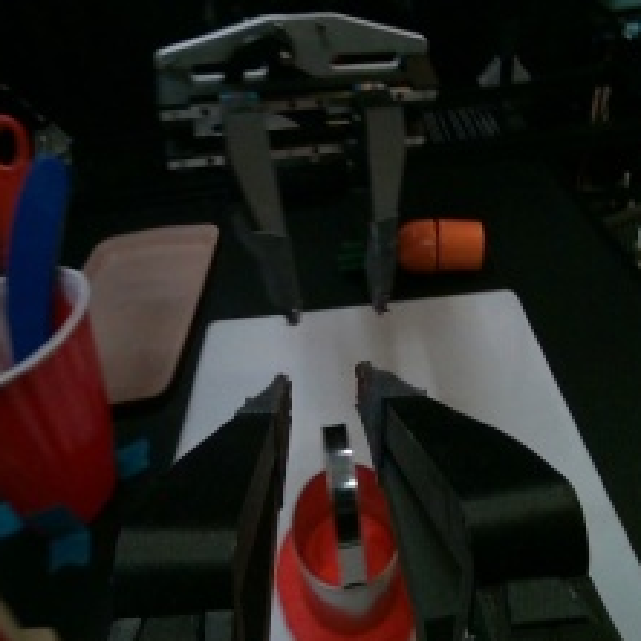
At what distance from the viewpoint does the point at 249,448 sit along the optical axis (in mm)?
96

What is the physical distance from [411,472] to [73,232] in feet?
1.861

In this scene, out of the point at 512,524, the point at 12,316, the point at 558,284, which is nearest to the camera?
the point at 512,524

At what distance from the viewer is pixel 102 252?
0.496 m

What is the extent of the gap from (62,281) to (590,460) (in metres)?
0.341

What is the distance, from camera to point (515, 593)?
2.80 inches

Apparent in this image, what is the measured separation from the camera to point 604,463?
26.1cm

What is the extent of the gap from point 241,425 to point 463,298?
0.291 meters

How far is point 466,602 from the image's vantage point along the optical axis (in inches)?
2.96

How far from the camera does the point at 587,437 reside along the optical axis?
0.895 feet

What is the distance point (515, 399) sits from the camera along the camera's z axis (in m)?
0.292

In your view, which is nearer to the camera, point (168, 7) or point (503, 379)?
point (503, 379)

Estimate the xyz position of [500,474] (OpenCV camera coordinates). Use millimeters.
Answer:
(32, 20, 79)

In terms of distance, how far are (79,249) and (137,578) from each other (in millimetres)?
524

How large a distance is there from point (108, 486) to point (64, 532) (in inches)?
1.21

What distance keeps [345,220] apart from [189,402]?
0.236 m

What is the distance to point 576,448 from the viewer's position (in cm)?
26.8

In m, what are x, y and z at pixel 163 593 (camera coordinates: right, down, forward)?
(-0.024, 0.032, 0.069)

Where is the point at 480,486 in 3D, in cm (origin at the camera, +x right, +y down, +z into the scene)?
(2.7, 2.1, 7.7)

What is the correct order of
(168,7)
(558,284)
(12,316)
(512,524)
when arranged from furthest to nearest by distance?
(168,7), (558,284), (12,316), (512,524)

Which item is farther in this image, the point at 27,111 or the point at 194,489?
the point at 27,111

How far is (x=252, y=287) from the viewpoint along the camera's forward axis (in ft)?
1.375

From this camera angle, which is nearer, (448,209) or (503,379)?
(503,379)
